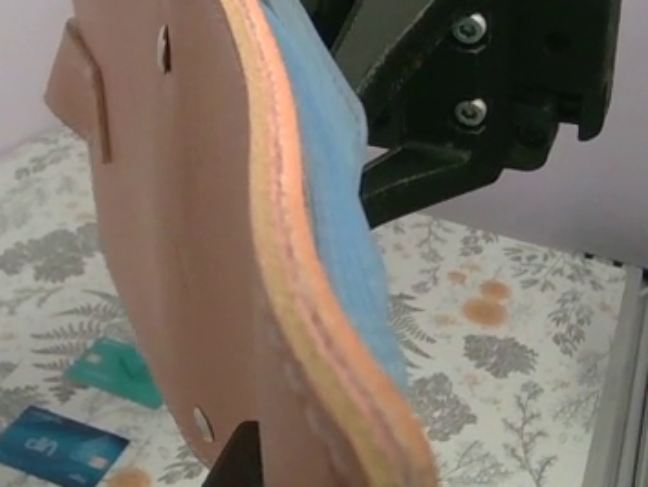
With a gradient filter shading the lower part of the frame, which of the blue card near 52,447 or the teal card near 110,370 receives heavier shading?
The blue card.
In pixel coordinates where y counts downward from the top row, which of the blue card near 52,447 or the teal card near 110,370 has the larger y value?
The blue card.
